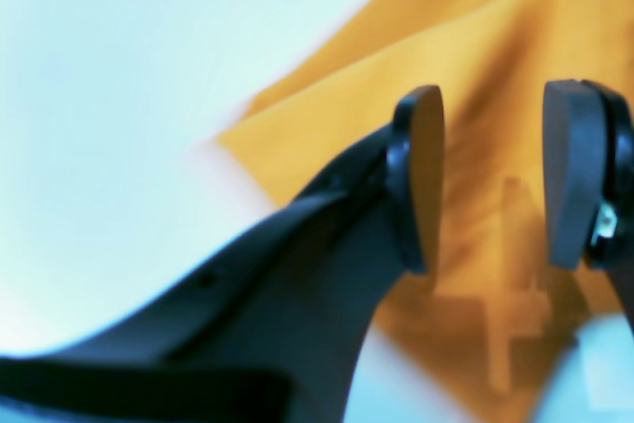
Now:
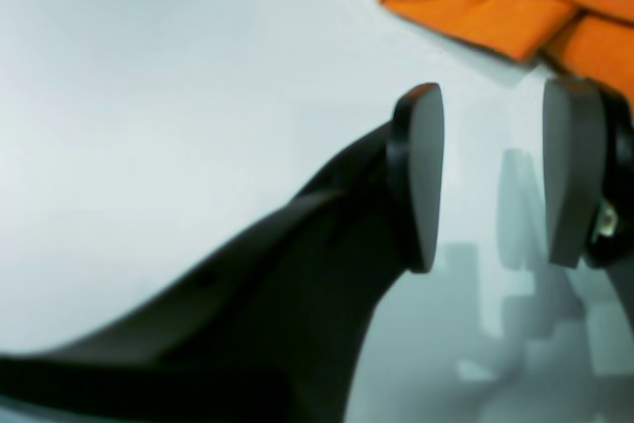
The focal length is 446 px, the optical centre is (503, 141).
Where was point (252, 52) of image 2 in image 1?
out of view
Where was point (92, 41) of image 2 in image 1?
out of view
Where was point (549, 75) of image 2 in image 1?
hidden
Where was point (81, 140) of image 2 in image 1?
out of view
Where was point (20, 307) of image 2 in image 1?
out of view
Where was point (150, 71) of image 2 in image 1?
out of view
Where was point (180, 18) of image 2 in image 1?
out of view
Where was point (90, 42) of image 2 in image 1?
out of view
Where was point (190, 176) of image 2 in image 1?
out of view
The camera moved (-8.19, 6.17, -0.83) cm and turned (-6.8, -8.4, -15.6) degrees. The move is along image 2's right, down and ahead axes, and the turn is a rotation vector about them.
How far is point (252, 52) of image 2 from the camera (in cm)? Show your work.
In image 1: out of view, so can't triangulate
Estimated depth ≈ 18.0 cm
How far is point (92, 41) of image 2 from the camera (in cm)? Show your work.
In image 1: out of view, so can't triangulate
Estimated depth ≈ 17.4 cm
